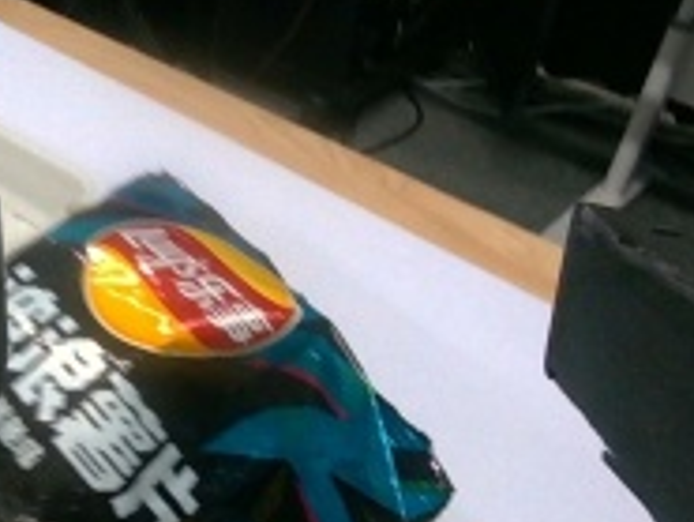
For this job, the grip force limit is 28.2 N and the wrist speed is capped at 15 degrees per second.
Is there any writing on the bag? Yes, there is.
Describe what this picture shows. A shiny Lay's bag with large Chinese characters lies on a table with a wooden edge, with a dark object at the right and a dim floor area beyond.
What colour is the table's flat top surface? The table's top surface is white.
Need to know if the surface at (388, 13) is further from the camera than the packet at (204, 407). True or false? true
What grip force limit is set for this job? 28.2 N
